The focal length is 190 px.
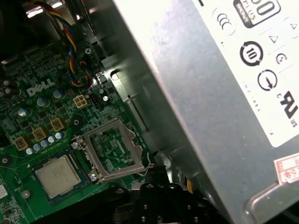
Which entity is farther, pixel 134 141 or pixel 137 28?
pixel 134 141

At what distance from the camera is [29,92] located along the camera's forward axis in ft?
0.583

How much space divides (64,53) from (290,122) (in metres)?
0.189

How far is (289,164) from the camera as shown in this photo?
0.049 meters

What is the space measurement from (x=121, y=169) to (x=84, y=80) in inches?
3.75

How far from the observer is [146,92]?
0.073m

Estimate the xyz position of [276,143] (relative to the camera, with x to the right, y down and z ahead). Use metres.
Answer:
(0.034, 0.007, 0.049)

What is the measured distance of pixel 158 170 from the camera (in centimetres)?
14.0

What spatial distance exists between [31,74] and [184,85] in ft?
0.599

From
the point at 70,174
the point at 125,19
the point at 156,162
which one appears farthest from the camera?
the point at 156,162

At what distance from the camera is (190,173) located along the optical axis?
0.077 m

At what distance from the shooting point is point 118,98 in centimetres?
18.6

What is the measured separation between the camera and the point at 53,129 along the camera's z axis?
0.587ft

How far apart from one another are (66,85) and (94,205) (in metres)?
0.129

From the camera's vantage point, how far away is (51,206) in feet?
0.584

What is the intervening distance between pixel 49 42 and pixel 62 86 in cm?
4.4

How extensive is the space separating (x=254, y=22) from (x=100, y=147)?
0.541 feet

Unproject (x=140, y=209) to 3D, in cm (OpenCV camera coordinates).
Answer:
(-0.4, 4.4, 8.5)

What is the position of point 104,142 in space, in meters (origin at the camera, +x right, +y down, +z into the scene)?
(-0.043, 0.026, 0.184)

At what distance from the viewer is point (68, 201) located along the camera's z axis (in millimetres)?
180

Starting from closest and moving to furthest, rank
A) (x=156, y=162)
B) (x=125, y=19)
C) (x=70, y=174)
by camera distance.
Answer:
(x=125, y=19)
(x=70, y=174)
(x=156, y=162)

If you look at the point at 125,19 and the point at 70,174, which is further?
the point at 70,174

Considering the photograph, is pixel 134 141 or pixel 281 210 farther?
pixel 134 141
